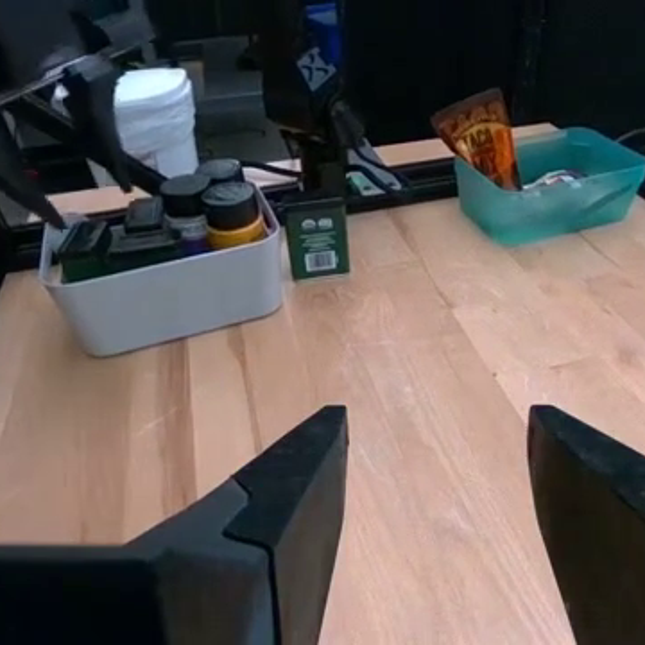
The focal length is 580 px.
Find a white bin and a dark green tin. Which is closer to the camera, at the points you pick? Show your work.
White bin: pixel (165, 296), depth ~ 48.4 cm
Dark green tin: pixel (319, 237), depth ~ 55.4 cm
Depths: 48.4 < 55.4
Answer: white bin
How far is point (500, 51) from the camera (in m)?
1.311
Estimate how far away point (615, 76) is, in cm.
133.8
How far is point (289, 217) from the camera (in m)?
0.534
